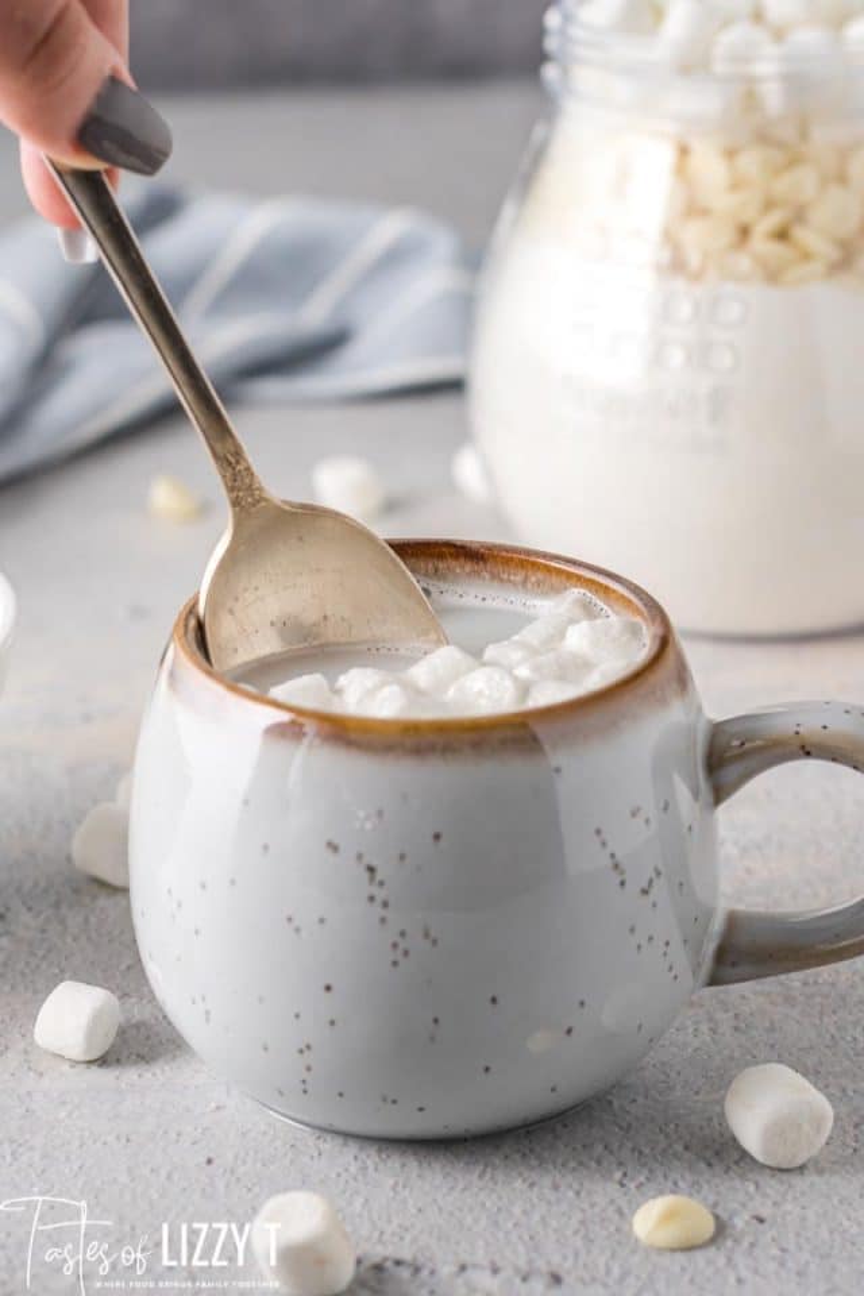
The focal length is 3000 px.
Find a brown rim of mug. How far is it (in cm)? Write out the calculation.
Position in the image: (467, 564)
Edge pixels: (192, 666), (662, 609)
Size in the image = sqrt((662 - 192)**2 + (666 - 609)**2) = 473 px
True size ~ 7.6 cm
Depth = focal length * true size / size in the image = 3000 * 7.6 / 473 = 48.2 cm
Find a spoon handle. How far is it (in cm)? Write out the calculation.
Position in the image: (159, 328)
Edge pixels: (49, 158), (254, 506)
Size in the image = sqrt((254 - 49)**2 + (506 - 158)**2) = 404 px
True size ~ 6.8 cm
Depth = focal length * true size / size in the image = 3000 * 6.8 / 404 = 50.5 cm
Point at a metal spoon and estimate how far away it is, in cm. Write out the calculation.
Position in the image: (263, 533)
Edge pixels: (49, 161), (344, 643)
Size in the image = sqrt((344 - 49)**2 + (643 - 161)**2) = 565 px
True size ~ 9.5 cm
Depth = focal length * true size / size in the image = 3000 * 9.5 / 565 = 50.4 cm
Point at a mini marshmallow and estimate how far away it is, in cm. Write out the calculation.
Position in the image: (778, 1115)
Edge pixels: (735, 1077), (820, 1150)
Size in the image = sqrt((820 - 735)**2 + (1150 - 1077)**2) = 112 px
True size ~ 1.8 cm
Depth = focal length * true size / size in the image = 3000 * 1.8 / 112 = 48.2 cm
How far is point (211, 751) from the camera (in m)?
0.453
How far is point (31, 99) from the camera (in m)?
0.480
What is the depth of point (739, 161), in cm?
64.1
